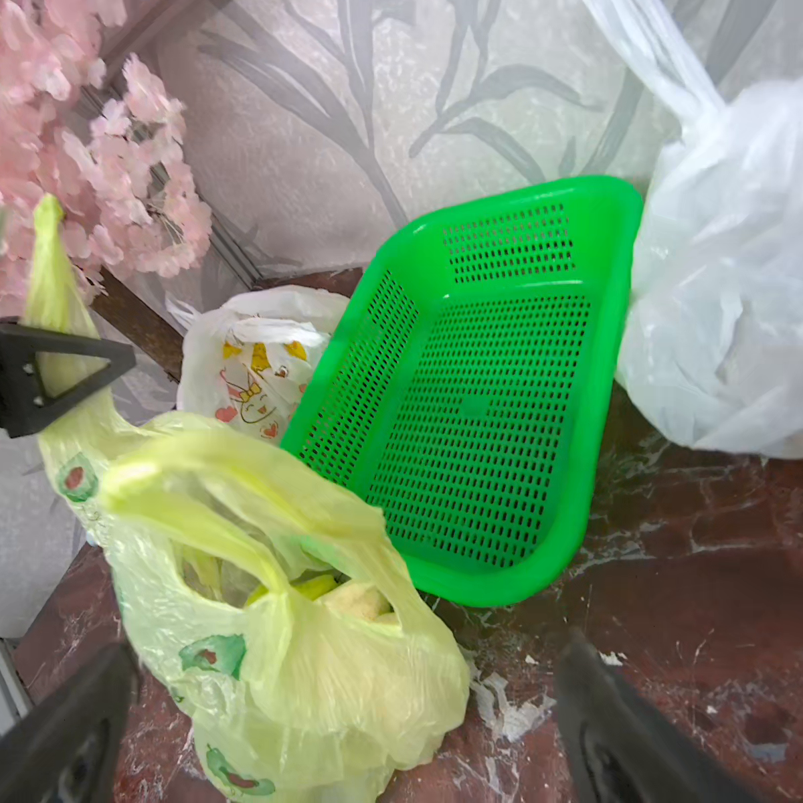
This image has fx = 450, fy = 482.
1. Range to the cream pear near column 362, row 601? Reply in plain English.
The distance from the camera to the cream pear near column 362, row 601 is 22.2cm.
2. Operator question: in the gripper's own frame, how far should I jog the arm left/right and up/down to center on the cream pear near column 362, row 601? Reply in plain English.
Aligning the claw with the cream pear near column 362, row 601 in gripper coordinates takes 1.0cm to the right and 9.2cm down.
